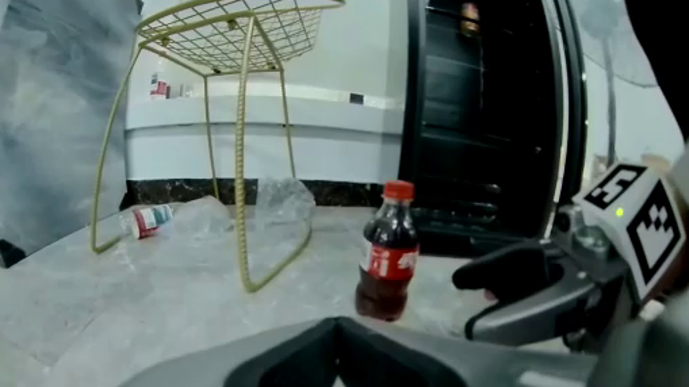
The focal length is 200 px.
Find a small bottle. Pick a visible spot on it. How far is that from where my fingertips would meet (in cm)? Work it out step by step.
Where the fingertips would meet: pixel (341, 310), depth ≈ 11.0 cm
Small bottle: pixel (389, 260), depth ≈ 18.2 cm
Forward = object depth - fingertip depth = 18.2 - 11.0 = 7.2 cm
Right of the fingertips ≈ 5.0 cm
Down from the fingertips ≈ -1.3 cm
Total distance = sqrt(forward^2 + right^2 + down^2) = sqrt(7.2^2 + 5.0^2 + (-1.3)^2) = 8.9 cm
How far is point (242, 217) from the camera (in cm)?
24.1
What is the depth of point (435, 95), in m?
0.491
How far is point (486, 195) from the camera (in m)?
0.455
